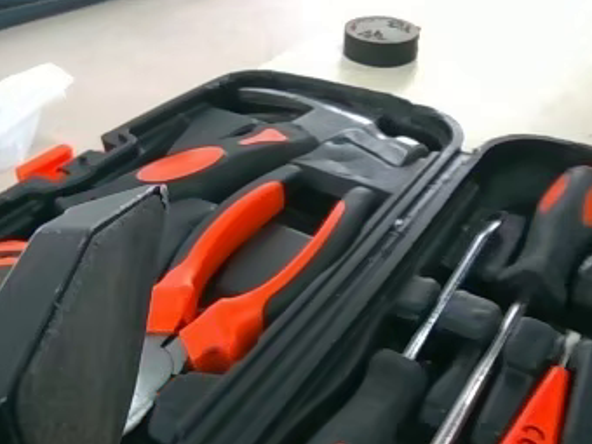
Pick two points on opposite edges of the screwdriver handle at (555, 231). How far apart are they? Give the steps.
True span ≈ 2.4 cm
Opposite edges: (533, 220), (591, 251)
Span in pixels = sqrt((591 - 533)^2 + (251 - 220)^2) = 66 px
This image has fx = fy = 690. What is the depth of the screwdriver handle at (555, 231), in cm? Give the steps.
Distance = focal length * true span / span in pixels = 690 * 2.4 / 66 = 25.1 cm
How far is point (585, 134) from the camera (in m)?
0.378
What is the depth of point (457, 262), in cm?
25.8
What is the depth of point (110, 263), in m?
0.080
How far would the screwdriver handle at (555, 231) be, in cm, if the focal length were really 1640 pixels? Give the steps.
Distance = focal length * true span / span in pixels = 1640 * 2.4 / 66 = 59.6 cm
